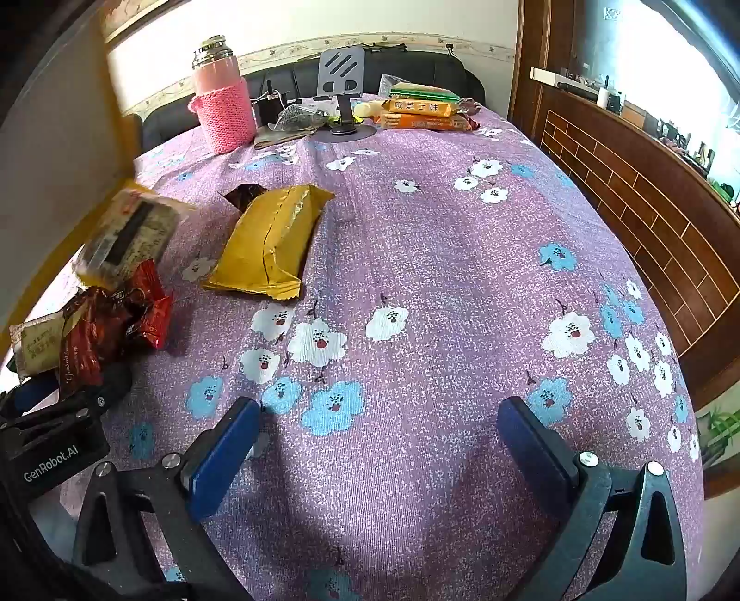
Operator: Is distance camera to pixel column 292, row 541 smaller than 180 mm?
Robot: yes
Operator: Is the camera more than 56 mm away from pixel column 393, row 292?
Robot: yes
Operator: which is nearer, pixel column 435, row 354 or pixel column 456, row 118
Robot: pixel column 435, row 354
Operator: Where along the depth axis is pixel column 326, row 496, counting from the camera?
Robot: around 87 mm
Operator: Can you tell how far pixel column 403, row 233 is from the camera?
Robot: around 164 mm
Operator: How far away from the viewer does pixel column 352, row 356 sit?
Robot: around 119 mm
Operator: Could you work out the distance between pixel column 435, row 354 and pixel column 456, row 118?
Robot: around 319 mm
